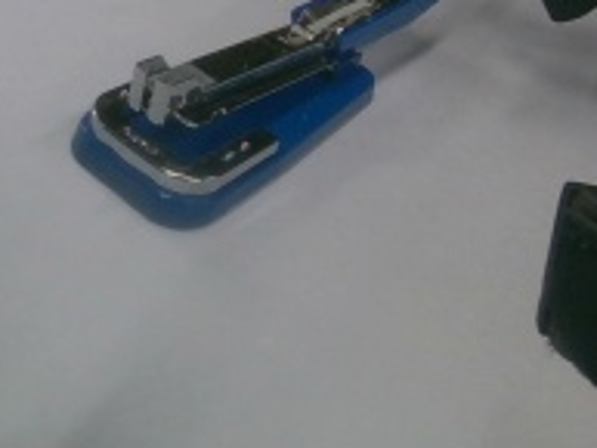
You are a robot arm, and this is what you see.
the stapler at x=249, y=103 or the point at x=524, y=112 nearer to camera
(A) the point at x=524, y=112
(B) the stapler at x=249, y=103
(B) the stapler at x=249, y=103
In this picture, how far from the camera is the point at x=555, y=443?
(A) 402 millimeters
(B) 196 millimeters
(B) 196 millimeters
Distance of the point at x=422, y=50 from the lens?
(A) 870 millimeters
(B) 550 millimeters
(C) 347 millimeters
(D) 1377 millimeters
(C) 347 millimeters
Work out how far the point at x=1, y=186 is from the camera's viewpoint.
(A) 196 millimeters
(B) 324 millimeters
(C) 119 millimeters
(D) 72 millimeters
(A) 196 millimeters
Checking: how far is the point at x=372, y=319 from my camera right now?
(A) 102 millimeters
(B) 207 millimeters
(B) 207 millimeters
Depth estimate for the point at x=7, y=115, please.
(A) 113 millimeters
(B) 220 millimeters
(B) 220 millimeters
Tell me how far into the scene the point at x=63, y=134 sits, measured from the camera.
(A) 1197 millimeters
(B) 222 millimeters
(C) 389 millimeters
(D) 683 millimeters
(B) 222 millimeters
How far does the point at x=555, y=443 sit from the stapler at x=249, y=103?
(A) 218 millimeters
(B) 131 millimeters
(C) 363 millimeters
(B) 131 millimeters
